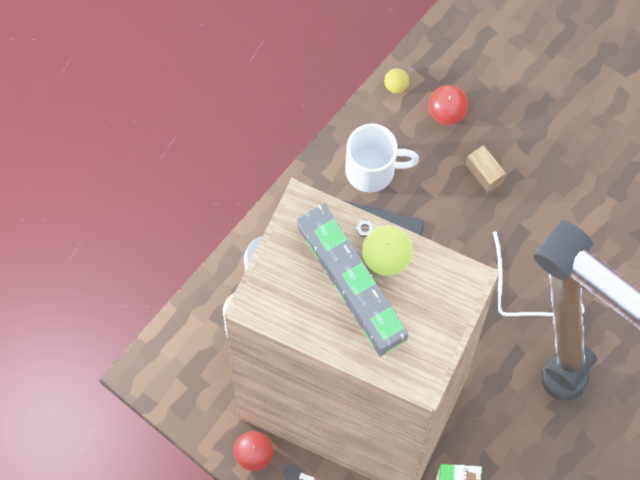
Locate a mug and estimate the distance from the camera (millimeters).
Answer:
(374, 158), 3603 millimeters

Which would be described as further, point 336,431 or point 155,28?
point 155,28

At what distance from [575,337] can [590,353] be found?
0.16m

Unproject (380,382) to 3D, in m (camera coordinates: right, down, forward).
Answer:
(0.077, 0.182, 2.868)

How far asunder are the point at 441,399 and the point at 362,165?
0.79m

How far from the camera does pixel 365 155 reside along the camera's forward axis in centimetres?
360.4

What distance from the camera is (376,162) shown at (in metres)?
3.60

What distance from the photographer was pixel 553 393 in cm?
347.0

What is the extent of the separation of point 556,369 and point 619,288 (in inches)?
17.49

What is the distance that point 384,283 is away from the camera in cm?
290.5

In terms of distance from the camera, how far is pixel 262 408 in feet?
10.93

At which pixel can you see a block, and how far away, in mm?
[485, 168], 3558 mm

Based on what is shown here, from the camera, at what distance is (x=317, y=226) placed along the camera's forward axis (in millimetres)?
2885

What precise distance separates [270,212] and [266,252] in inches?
26.25

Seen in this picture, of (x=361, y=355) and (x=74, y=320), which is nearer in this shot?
(x=361, y=355)

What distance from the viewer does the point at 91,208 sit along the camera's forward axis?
14.750 feet

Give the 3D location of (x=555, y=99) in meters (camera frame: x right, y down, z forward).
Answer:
(0.382, -0.228, 3.638)

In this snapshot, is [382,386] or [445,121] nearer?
[382,386]

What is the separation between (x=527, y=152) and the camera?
3.61m
